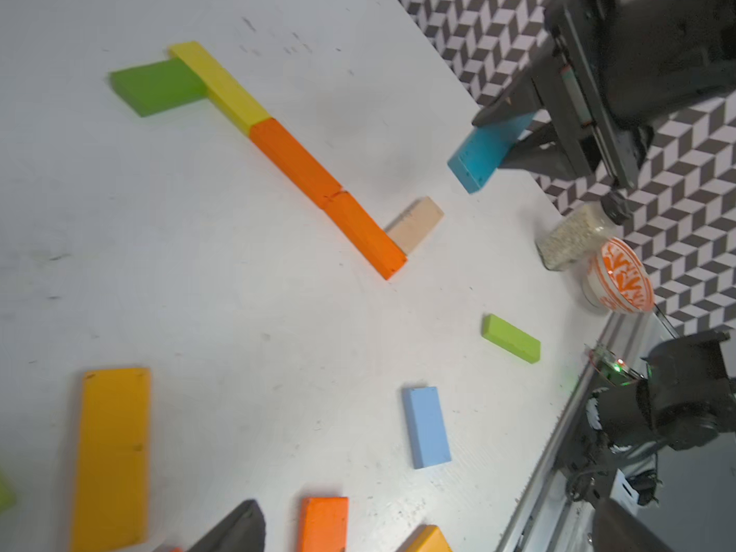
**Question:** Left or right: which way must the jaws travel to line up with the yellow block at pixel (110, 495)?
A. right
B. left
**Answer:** B

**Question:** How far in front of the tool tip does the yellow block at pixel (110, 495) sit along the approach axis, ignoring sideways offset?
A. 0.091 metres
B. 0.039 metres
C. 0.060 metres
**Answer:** C

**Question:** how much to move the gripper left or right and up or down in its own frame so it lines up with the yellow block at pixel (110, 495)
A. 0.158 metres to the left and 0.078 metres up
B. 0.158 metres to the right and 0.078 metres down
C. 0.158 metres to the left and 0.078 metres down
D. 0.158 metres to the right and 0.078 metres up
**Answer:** C

